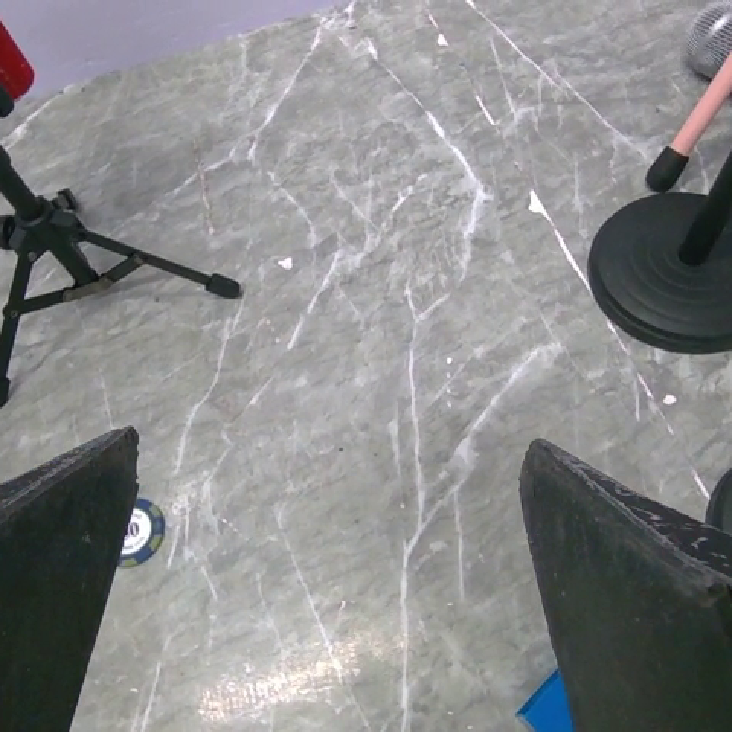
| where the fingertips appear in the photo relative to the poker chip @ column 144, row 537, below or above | above |
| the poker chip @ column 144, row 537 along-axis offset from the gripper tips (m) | 0.081 |
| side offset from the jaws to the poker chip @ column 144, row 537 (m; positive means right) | -0.116 |
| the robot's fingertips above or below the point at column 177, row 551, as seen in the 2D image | above |
